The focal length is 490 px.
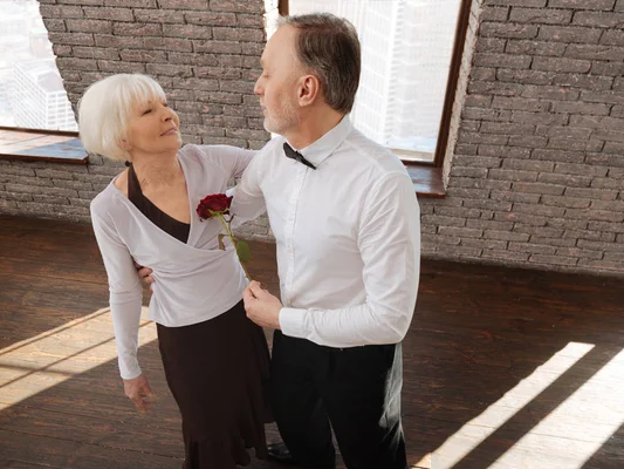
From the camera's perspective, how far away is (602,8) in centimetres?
229

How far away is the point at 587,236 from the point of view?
3.00 metres

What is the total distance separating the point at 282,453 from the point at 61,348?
53.6 inches

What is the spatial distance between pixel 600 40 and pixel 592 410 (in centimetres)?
177

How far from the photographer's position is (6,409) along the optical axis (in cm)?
230

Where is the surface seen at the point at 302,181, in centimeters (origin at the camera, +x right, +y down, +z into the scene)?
(-2, -14, 128)

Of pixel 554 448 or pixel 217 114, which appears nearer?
pixel 554 448

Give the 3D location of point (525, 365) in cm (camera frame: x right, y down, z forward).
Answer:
(109, 67, 250)

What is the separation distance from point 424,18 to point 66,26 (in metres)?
2.03

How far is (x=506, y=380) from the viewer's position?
2.41 metres

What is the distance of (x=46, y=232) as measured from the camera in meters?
3.56

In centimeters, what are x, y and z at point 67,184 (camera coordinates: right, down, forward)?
(-172, -35, 348)

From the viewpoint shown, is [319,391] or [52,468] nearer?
[319,391]

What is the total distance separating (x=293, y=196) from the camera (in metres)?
1.30

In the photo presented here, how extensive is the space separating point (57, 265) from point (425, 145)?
8.29 ft

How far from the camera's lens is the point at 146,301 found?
9.55ft

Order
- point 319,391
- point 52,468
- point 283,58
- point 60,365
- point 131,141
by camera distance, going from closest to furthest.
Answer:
point 283,58
point 131,141
point 319,391
point 52,468
point 60,365

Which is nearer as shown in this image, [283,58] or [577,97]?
[283,58]

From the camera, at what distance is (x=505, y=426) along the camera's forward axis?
2.20m

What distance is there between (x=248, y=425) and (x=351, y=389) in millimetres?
581

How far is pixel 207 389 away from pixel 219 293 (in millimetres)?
355

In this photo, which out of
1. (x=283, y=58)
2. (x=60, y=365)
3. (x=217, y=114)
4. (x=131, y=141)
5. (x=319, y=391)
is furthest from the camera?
(x=217, y=114)

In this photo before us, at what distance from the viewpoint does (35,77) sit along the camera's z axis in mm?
3321
